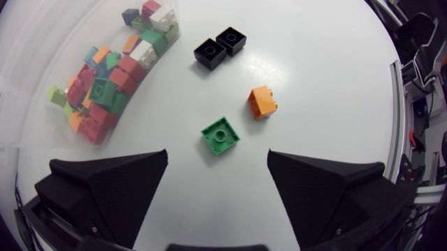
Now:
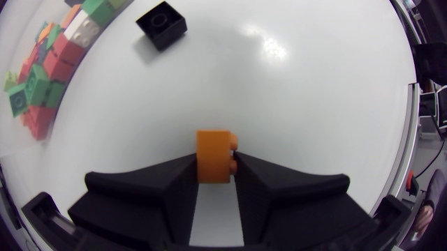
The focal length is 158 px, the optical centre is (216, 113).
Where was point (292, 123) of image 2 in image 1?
[300, 104]
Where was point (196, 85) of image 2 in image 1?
[238, 89]
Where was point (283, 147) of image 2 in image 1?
[298, 120]
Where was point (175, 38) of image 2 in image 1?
[219, 62]
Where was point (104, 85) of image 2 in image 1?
[169, 95]
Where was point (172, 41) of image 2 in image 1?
[217, 64]
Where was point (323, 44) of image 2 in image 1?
[309, 54]
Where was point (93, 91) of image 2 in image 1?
[159, 100]
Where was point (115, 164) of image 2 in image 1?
[183, 150]
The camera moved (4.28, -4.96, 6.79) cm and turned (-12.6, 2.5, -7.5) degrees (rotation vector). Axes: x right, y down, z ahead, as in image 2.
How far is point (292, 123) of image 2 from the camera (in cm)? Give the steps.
Match in image 1: (300, 104)
Lens distortion: too large to triangulate
Estimated depth ≈ 12.8 cm
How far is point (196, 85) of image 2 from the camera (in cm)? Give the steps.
Match in image 1: (238, 89)
Lens distortion: small
With the camera's turn undone = (238, 89) rotated by (12.6, -2.5, 7.5) degrees = (238, 55)
Shift in x = 238 - 196 = 42 px
Pixels from centre = 238 - 216 = 22 px
Depth = (focal length * move right - pixels from centre * move ahead) / shift = (158 * 4.28 - 22 * 6.79) / 42 = (676.24 - 149.38) / 42 = 526.86 / 42 = 12.5 cm
